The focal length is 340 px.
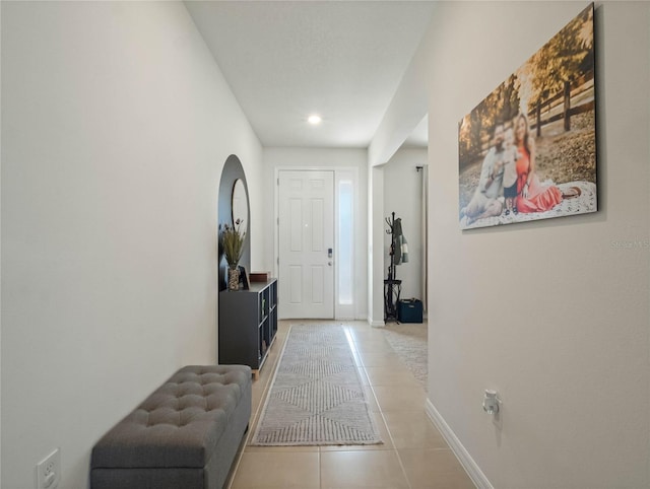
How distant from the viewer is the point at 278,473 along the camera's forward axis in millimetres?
1770

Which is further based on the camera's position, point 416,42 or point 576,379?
point 416,42

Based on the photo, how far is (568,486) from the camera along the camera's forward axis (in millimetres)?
1062

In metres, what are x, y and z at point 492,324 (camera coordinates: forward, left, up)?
(1.50, -0.74, -0.35)

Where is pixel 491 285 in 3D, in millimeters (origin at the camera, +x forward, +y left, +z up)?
(1506, -740, -183)

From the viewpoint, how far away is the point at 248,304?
294cm

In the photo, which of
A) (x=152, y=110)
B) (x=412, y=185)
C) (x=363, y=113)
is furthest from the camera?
(x=412, y=185)

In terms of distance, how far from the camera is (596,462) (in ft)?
3.13

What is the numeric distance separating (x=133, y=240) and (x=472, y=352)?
1.73 m

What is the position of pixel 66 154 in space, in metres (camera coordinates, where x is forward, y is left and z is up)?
(1.15, 0.88, 0.31)

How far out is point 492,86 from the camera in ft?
4.89

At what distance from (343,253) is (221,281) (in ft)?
9.02

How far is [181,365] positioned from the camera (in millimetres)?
2119

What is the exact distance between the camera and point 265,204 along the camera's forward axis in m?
5.37

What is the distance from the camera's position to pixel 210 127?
2.75 m

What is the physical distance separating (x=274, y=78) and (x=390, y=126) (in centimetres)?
132

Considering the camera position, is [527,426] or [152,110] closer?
[527,426]

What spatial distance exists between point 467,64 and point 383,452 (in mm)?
2158

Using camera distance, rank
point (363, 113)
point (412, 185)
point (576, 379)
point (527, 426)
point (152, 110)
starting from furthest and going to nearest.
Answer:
point (412, 185) > point (363, 113) > point (152, 110) > point (527, 426) > point (576, 379)

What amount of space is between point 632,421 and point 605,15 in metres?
1.05

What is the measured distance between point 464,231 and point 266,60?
7.21ft

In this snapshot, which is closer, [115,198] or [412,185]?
[115,198]

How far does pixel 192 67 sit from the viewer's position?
7.69 feet
